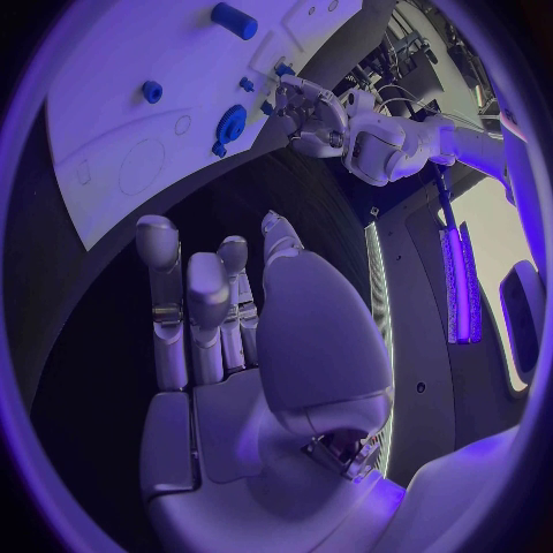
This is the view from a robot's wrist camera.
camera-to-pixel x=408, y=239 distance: 1.43 m.
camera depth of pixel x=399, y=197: 1.81 m.
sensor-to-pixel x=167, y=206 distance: 0.24 m.
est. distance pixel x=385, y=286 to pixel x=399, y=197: 1.33 m.
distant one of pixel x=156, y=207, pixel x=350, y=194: Pixel x=350, y=194.
